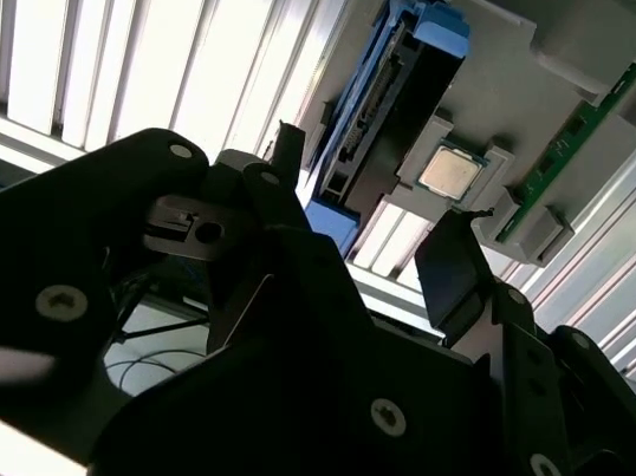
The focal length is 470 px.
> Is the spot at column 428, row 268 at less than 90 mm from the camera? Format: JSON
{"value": false}
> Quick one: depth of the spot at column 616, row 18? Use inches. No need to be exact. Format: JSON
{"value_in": 5}
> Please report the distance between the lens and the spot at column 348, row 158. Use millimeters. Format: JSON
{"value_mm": 165}
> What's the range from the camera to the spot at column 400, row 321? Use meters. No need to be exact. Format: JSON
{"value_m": 0.41}
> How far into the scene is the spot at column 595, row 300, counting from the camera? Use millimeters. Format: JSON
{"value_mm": 372}
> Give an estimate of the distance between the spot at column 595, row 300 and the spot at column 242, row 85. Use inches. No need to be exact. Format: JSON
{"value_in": 13}
